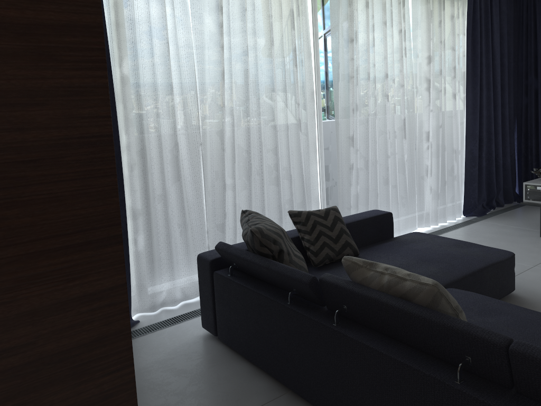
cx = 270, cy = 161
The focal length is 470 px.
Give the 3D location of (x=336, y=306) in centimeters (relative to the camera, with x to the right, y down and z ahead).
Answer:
(28, 62, 199)

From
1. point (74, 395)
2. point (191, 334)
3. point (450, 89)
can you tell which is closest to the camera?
point (74, 395)

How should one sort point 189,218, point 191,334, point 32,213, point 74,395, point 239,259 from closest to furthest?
1. point 32,213
2. point 74,395
3. point 239,259
4. point 191,334
5. point 189,218

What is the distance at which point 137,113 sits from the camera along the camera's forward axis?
302 centimetres

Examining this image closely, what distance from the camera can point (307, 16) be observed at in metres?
3.86

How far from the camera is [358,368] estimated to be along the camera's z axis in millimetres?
1792

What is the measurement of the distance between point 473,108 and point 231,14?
10.5ft

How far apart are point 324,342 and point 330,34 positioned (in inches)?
119

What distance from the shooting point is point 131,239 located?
10.2 feet

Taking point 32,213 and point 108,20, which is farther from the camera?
point 108,20

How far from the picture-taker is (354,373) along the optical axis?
1813 millimetres

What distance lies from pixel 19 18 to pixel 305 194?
9.80ft

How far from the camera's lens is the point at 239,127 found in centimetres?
356

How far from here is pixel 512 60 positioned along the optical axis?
5740 mm

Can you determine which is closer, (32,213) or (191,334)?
(32,213)

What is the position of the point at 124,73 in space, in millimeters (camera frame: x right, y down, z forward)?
(-942, -570, 3019)

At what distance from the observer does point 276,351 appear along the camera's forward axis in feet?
7.34

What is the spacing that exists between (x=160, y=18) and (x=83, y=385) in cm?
241

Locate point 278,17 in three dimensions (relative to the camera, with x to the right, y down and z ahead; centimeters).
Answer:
(6, -114, 369)

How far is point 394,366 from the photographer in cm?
164

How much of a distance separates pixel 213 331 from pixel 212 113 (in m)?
1.51

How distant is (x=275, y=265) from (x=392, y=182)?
2.64 metres

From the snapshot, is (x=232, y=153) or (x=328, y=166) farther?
(x=328, y=166)
